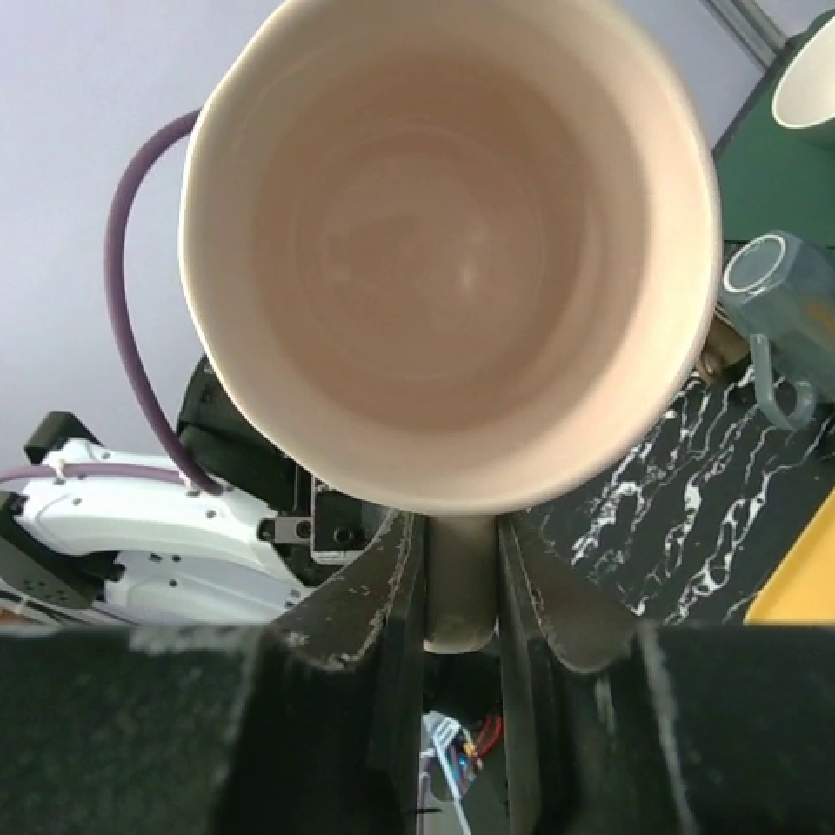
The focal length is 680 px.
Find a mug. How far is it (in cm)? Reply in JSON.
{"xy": [451, 218], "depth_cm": 14.2}
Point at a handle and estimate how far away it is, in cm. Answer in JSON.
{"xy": [802, 413], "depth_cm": 47.6}
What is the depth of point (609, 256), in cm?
12.8
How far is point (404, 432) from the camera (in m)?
0.135
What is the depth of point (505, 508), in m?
0.118
